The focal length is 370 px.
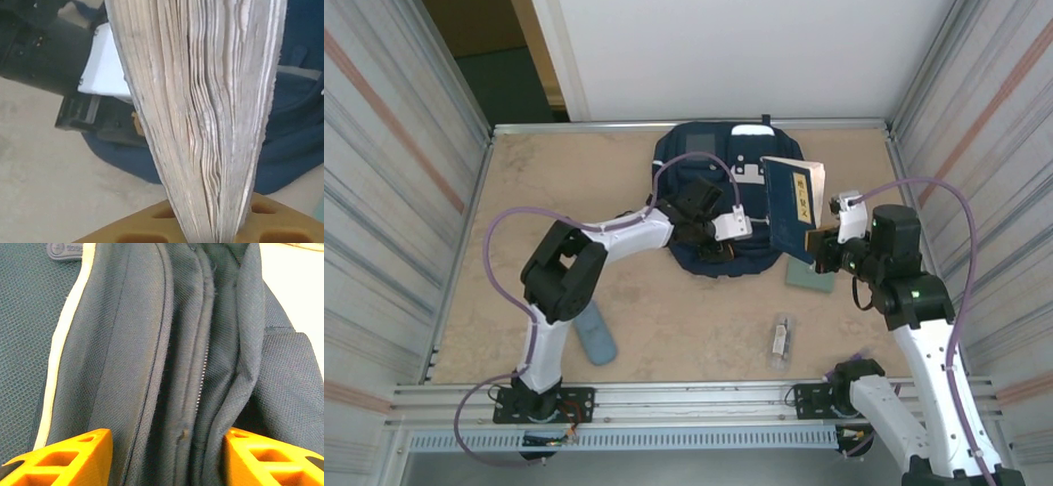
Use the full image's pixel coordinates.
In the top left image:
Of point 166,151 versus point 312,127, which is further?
point 312,127

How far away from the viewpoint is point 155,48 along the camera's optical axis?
6.0cm

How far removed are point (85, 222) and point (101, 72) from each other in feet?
0.607

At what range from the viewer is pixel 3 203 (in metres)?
0.436

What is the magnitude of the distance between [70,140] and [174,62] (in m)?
0.393

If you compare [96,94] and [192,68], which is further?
[96,94]

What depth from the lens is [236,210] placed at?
6.8cm

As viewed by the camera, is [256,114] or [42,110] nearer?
[256,114]

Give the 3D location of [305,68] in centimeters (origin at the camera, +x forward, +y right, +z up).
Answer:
(30.9, 12.5, 4.6)

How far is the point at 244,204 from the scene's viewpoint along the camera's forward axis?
2.66 inches

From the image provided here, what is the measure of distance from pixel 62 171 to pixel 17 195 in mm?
55

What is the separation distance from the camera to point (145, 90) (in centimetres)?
6.3

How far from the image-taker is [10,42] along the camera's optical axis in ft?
0.827

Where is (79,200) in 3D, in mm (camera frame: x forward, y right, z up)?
(403, -82, -79)

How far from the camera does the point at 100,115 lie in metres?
0.289

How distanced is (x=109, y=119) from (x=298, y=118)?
0.498 ft

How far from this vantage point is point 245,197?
0.067 m

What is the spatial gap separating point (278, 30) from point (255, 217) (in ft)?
0.131

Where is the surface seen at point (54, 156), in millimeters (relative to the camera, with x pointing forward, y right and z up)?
(437, -118, -38)

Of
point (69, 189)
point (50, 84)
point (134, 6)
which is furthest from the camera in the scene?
point (69, 189)

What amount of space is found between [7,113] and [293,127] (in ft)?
1.167

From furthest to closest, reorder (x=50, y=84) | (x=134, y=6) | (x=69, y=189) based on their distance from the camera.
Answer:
(x=69, y=189), (x=50, y=84), (x=134, y=6)

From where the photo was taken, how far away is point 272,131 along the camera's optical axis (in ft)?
1.004
